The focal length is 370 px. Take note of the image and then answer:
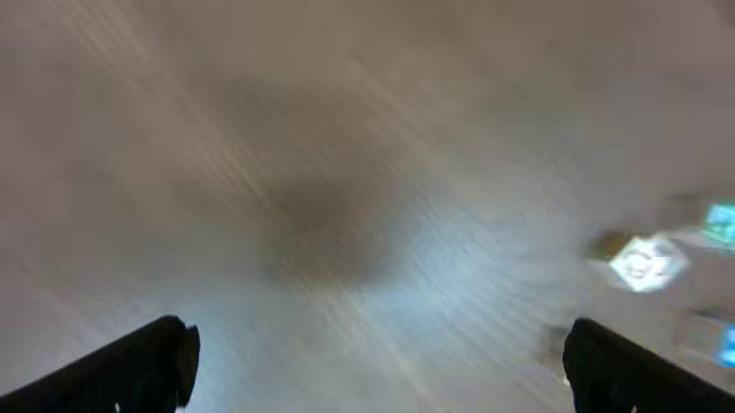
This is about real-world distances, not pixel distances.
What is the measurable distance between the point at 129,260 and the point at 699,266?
439mm

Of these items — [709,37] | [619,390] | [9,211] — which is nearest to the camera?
[619,390]

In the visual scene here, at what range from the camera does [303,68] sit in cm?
27.9

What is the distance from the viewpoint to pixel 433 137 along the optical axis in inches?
11.15

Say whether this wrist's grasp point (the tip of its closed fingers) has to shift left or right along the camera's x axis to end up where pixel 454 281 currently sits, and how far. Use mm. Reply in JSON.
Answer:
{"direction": "right", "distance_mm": 65}

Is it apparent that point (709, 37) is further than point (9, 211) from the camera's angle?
Yes

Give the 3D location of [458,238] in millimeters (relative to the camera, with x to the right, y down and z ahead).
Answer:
(68, 23, 284)

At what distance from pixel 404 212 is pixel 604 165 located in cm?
16.1

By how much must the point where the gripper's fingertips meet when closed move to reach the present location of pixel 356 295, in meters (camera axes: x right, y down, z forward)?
(-0.009, 0.032, 0.186)

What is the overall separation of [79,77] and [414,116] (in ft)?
0.82

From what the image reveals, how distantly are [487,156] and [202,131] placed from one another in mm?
215

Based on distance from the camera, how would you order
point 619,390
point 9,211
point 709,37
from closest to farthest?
point 619,390, point 9,211, point 709,37

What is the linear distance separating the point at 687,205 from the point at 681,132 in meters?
0.06

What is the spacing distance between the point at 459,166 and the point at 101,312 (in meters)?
0.29

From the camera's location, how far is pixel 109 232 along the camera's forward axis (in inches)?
10.79

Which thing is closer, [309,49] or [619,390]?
[619,390]

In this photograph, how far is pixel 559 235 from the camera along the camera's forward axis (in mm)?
287

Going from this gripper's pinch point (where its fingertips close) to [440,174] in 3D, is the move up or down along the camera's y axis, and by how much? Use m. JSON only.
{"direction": "up", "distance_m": 0.059}

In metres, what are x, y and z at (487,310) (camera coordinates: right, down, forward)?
(0.090, 0.078, 0.285)

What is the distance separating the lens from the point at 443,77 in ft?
0.93

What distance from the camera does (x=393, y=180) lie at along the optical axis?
28.2 cm

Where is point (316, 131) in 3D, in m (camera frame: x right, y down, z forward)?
(-0.040, -0.058, 0.280)

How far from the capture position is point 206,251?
277mm

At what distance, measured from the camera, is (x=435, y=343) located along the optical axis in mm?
283

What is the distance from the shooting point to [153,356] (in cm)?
8.4

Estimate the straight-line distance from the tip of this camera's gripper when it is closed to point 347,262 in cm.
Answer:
18.6

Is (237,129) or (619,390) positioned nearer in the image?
(619,390)
